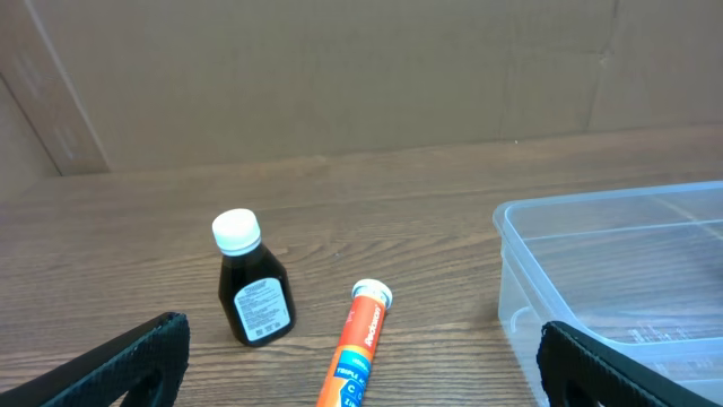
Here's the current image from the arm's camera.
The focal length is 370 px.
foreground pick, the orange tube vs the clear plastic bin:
The orange tube
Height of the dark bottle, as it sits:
10.9 centimeters
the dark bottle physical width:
4.7 centimeters
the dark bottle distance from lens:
27.0 centimeters
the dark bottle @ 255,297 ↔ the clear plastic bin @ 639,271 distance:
31.6 centimeters
